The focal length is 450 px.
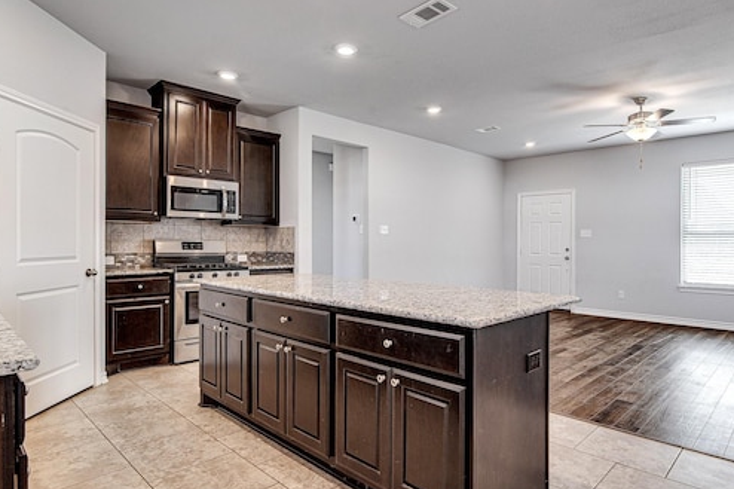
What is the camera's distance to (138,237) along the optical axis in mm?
4613

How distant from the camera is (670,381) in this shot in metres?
3.72

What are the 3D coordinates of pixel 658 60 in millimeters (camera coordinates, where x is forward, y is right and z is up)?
(3650, 2387, 1501)

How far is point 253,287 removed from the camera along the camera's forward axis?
2.66 metres

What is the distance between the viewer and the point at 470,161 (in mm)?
7448

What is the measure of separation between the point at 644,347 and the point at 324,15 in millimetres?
4696

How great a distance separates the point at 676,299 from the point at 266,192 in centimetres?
583

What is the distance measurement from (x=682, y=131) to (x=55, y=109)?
272 inches

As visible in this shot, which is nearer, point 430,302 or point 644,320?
point 430,302

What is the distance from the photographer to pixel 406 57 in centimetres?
372

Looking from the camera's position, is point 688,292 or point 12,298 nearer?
point 12,298

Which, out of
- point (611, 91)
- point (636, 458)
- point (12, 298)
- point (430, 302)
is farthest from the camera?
point (611, 91)

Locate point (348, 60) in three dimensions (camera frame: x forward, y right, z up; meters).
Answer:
(3.81, -0.15, 1.53)

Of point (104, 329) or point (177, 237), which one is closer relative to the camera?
point (104, 329)

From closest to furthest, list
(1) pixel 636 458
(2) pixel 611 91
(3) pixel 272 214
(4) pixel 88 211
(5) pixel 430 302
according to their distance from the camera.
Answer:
(5) pixel 430 302
(1) pixel 636 458
(4) pixel 88 211
(2) pixel 611 91
(3) pixel 272 214

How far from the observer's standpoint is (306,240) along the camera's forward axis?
5.13 meters

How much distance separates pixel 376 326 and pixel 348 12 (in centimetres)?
218

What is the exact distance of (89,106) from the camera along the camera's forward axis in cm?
361

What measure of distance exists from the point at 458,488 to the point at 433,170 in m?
5.54

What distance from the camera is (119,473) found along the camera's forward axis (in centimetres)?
230

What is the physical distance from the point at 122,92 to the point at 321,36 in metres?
2.31

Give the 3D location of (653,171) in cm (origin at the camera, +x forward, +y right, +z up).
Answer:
(654, 421, 106)

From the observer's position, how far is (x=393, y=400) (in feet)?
6.02
